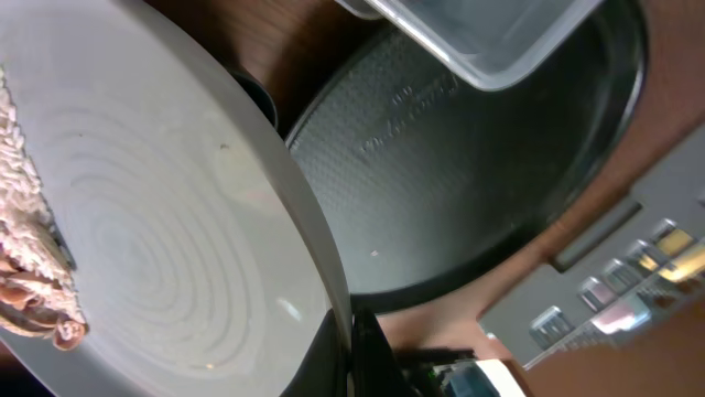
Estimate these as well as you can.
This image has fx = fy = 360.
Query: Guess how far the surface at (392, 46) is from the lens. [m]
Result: approx. 0.212 metres
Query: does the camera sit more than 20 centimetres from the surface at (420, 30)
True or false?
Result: false
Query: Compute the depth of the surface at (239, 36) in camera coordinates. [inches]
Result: approx. 7.1 inches
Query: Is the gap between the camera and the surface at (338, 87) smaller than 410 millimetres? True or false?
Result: true
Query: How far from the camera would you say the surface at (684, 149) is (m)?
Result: approx. 0.462 metres
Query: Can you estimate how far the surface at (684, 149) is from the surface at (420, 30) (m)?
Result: approx. 0.548 metres
